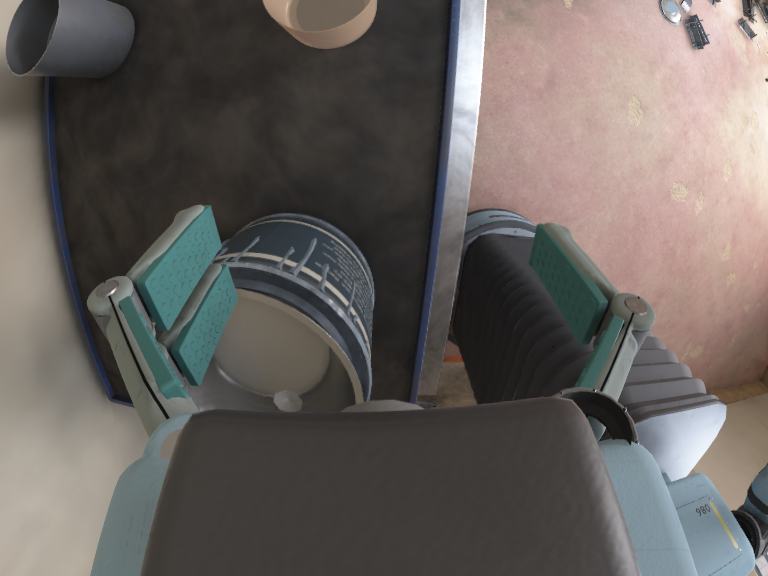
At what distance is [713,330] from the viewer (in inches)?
61.15

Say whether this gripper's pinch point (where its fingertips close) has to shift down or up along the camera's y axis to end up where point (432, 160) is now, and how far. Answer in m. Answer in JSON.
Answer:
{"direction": "up", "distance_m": 0.098}

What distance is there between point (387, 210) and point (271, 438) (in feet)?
1.025

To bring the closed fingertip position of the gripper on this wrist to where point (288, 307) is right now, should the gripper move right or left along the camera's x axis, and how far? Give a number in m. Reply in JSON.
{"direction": "left", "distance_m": 0.049}

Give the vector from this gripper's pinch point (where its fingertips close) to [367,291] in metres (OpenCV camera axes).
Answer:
(-0.012, 0.018, 0.172)

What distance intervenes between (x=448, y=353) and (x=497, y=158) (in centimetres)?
84.5

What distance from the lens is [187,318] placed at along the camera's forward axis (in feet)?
0.349

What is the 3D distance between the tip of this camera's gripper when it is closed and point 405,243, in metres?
0.207

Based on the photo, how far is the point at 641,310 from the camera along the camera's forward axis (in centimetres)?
8.3

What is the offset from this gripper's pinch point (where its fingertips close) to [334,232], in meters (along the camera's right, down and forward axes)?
(-0.043, -0.035, 0.186)

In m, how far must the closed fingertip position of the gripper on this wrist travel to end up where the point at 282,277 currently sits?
0.093

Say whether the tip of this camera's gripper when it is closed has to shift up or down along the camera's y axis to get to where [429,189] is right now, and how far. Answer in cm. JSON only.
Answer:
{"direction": "up", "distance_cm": 7.4}

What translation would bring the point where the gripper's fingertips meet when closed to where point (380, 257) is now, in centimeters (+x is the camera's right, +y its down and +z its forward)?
(-0.1, -1.4, 21.0)

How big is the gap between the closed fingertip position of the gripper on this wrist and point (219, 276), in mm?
62

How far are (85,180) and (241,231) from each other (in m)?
0.226

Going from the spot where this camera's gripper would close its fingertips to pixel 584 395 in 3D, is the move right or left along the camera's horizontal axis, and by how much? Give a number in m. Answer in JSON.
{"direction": "right", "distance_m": 0.033}

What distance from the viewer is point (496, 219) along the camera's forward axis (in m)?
1.086

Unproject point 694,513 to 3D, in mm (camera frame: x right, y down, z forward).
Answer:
(434, 315, 293)

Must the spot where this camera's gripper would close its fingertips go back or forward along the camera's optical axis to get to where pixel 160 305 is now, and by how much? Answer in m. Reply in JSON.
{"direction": "back", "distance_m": 0.045}

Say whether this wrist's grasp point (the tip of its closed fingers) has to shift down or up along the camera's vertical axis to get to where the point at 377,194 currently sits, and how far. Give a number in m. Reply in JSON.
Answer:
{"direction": "up", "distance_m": 0.069}
